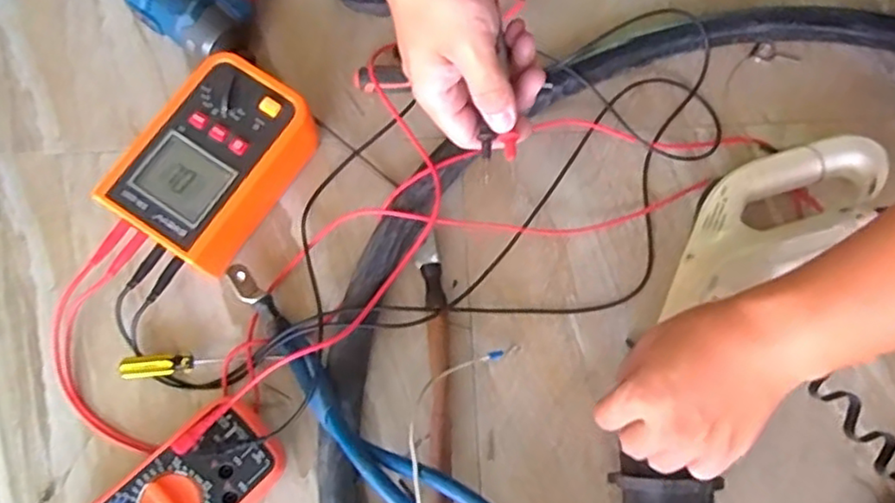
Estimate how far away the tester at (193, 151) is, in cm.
53.5
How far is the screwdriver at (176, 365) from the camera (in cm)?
50.8
